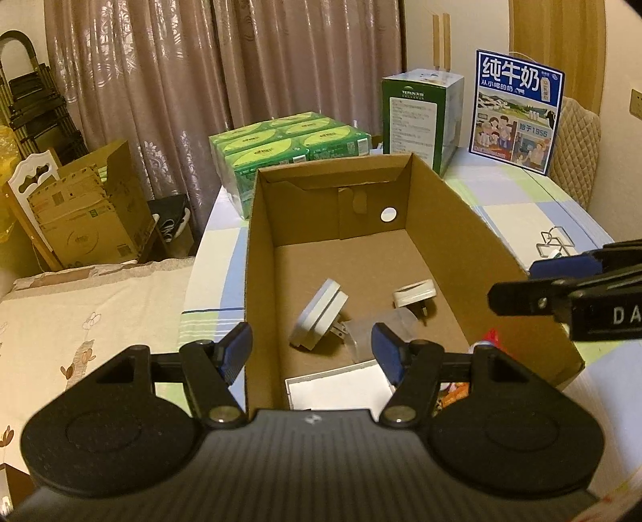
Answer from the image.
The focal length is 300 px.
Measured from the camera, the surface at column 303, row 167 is 37.3 cm away.
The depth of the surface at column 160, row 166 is 149.5 cm.
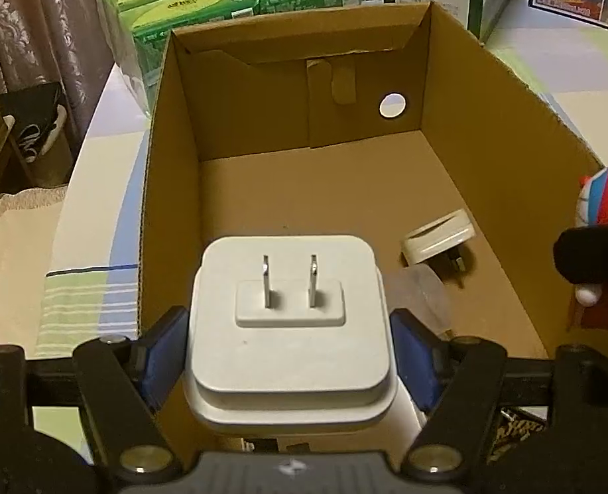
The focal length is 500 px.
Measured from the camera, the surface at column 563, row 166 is 24.0 cm away.
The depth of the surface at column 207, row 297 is 14.2 cm.
